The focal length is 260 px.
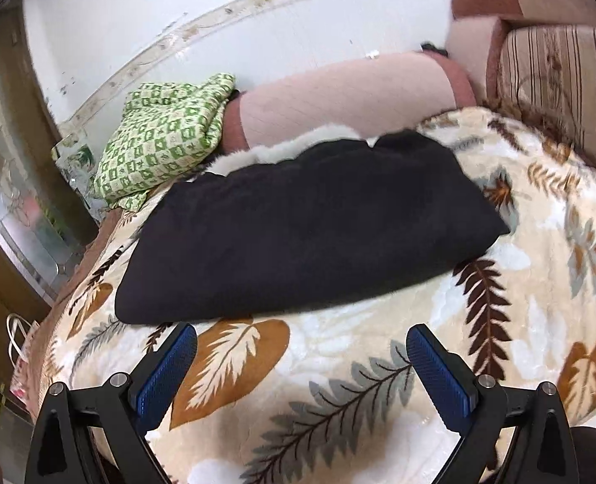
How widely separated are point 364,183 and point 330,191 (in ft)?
0.117

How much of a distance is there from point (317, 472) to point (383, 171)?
28.8 cm

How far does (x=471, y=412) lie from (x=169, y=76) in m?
1.170

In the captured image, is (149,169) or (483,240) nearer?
(483,240)

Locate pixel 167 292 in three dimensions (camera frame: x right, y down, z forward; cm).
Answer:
(-14.6, 5.5, 25.9)

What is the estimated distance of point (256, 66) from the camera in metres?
0.787

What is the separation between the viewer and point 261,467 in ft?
0.488

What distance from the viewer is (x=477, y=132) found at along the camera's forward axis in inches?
18.63

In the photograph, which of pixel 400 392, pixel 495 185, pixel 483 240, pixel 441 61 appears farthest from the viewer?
pixel 441 61

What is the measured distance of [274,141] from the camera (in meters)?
0.674

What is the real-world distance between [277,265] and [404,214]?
0.128 metres

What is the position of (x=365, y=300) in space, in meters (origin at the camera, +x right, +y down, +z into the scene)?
(0.068, 0.059, 0.249)

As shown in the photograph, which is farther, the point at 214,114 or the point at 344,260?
the point at 214,114

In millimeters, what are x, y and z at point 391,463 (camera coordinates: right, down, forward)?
(69, 163, 128)

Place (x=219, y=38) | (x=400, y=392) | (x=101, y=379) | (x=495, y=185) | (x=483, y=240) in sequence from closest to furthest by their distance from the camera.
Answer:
(x=400, y=392) → (x=483, y=240) → (x=101, y=379) → (x=495, y=185) → (x=219, y=38)

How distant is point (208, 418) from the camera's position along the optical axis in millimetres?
188

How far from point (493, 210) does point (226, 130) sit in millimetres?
697

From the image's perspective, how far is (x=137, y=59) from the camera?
2.332 feet

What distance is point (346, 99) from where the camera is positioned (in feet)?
2.011

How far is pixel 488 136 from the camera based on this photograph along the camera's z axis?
1.447 ft

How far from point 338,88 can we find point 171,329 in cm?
68.3

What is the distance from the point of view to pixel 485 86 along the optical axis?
52.5cm

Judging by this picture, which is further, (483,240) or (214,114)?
(214,114)
